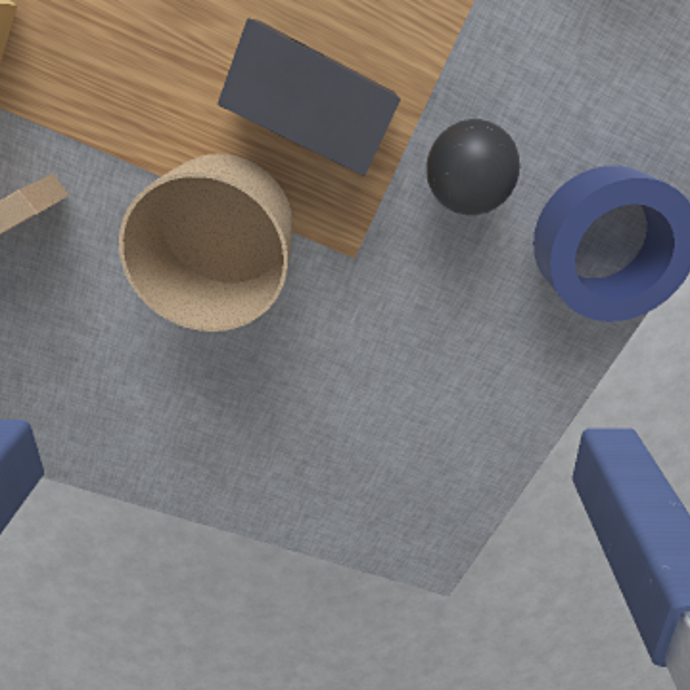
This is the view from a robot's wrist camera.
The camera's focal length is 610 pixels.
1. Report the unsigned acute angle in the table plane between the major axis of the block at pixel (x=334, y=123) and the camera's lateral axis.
25°.
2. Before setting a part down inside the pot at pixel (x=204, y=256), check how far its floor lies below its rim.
3.2 in.
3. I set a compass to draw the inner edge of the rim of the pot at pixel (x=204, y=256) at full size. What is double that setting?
4.2 in.
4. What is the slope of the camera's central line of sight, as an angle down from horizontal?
63°.
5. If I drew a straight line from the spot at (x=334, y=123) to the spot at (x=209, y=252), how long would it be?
6.2 in.
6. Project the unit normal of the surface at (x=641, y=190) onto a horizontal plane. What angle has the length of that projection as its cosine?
90°.
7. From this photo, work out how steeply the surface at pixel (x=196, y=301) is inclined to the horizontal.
88°.
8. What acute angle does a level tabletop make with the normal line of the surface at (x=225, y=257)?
90°.
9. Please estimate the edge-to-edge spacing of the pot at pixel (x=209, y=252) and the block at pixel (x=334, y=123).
1.3 in.
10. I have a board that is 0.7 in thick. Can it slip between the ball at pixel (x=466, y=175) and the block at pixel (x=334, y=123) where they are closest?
Yes.
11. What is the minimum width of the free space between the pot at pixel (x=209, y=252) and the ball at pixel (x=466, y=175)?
4.2 in.
